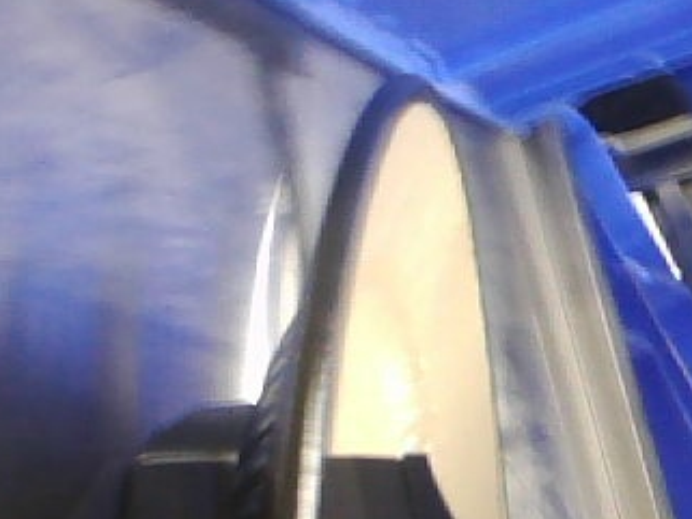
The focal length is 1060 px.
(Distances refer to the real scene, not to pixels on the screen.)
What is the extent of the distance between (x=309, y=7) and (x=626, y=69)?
0.225 m

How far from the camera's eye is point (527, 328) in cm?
52.3

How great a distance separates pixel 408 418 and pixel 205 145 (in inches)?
4.27

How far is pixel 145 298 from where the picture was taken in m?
0.245

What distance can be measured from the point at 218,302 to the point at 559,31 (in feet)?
0.816

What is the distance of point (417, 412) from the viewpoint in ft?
0.727

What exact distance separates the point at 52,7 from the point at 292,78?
12.1 cm

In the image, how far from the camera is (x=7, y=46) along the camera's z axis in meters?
0.224

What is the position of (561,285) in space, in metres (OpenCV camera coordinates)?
(0.115, 0.014, 0.580)

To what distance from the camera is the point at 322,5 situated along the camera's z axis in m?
0.366

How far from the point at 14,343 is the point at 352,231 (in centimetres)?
9.8

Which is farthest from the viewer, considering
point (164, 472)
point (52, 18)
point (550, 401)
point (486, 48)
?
point (550, 401)

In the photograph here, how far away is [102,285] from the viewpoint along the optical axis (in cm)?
23.2

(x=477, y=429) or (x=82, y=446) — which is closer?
(x=82, y=446)

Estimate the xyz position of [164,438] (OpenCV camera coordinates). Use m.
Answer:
(-0.019, 0.019, 0.111)

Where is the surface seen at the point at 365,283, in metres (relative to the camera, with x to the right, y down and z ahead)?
(0.004, 0.004, 0.196)

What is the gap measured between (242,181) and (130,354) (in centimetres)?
8.4

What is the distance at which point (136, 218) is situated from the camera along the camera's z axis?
251mm

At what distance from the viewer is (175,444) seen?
0.107 metres

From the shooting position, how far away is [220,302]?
0.276 meters

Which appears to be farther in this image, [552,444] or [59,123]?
[552,444]

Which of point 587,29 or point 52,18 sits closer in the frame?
point 52,18

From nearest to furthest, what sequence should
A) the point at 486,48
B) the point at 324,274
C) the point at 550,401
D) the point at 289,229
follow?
the point at 324,274, the point at 289,229, the point at 486,48, the point at 550,401
